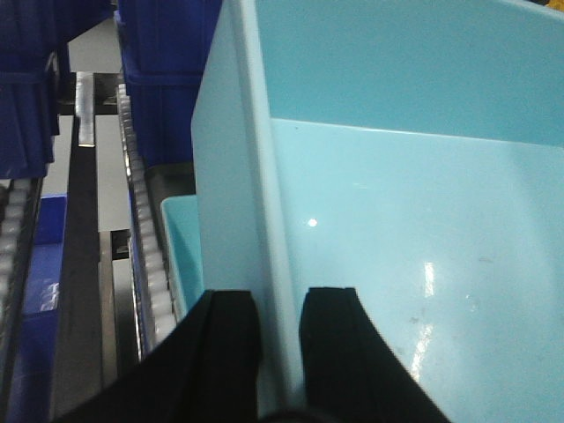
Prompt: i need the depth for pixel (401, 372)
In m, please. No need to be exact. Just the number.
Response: 0.08

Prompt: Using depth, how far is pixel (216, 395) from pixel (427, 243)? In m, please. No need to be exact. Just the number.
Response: 0.19

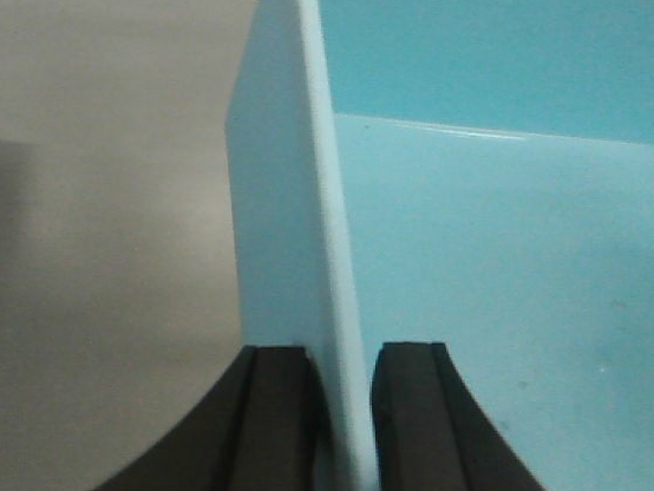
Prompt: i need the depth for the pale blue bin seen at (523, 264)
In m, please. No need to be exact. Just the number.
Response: 0.23

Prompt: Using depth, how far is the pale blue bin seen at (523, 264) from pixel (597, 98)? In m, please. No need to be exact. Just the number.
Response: 0.08

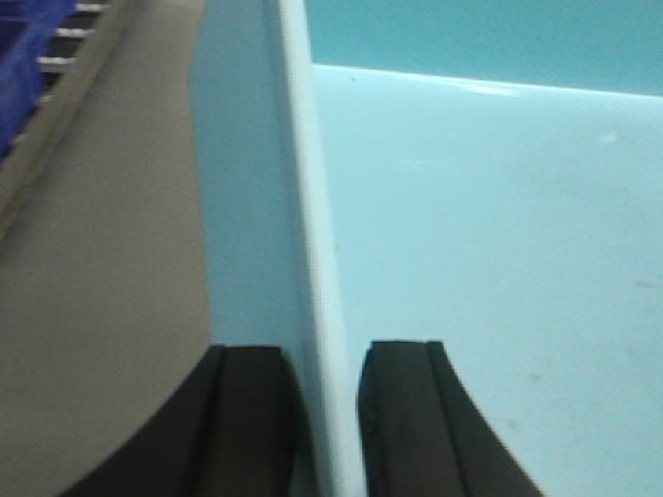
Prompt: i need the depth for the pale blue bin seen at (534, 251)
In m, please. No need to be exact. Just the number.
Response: 0.25

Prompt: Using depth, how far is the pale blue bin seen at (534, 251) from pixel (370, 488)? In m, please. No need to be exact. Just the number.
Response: 0.18

